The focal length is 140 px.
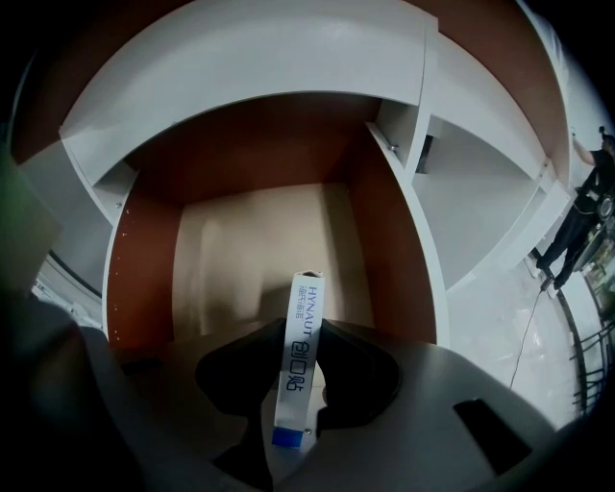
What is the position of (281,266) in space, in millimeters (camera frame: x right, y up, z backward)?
(-27, -21, -159)

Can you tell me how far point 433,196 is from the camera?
316mm

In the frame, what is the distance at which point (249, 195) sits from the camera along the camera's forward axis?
0.585 ft

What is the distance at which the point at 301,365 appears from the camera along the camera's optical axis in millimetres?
83

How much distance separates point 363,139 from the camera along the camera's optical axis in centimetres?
11.7

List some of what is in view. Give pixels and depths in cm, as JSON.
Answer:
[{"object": "small white box", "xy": [300, 351], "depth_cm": 8.6}, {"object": "open drawer", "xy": [251, 258], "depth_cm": 16.0}]

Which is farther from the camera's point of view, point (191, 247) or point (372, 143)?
point (191, 247)

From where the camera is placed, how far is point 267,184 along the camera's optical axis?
0.566 feet

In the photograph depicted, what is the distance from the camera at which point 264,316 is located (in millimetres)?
146

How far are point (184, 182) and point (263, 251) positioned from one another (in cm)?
13.4

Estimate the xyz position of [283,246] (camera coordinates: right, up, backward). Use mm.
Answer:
(-25, 1, -164)

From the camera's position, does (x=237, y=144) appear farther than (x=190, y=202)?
No

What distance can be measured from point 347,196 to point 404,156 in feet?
0.30

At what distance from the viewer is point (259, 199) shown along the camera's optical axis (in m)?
0.18

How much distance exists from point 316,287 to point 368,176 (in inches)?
4.44

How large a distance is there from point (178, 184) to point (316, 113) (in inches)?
6.94

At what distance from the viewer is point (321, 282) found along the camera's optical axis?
0.315 ft

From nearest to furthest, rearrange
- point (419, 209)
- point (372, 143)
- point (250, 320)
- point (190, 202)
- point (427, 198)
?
point (419, 209)
point (372, 143)
point (250, 320)
point (190, 202)
point (427, 198)
